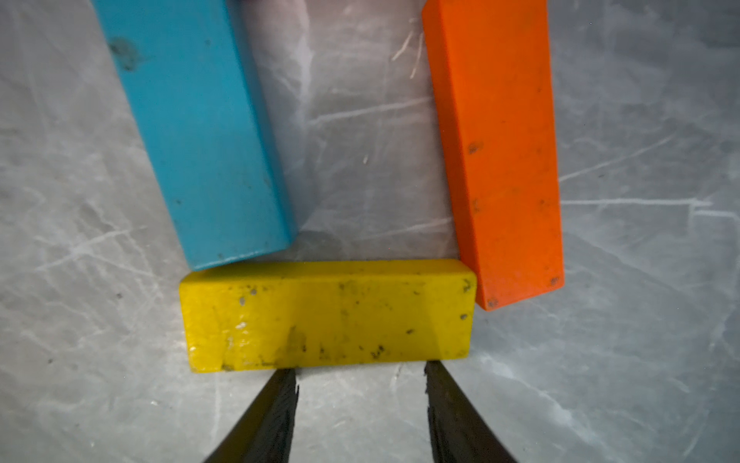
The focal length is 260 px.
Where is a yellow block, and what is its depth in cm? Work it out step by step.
Location: (281, 314)
Opposite edges: (183, 319), (474, 304)
Size in the image = √((474 − 183)² + (319 − 304)²) = 291 px
Physical size ≈ 9.0 cm
Depth = focal length × physical size / size in the image = 260 × 9.0 / 291 = 8.0 cm
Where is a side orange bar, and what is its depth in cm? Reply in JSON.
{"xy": [486, 37], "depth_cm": 7.0}
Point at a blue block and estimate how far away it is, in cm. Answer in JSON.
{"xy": [178, 45], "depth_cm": 6.2}
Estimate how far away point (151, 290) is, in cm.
8.9
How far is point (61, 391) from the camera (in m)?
0.094
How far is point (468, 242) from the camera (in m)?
0.085
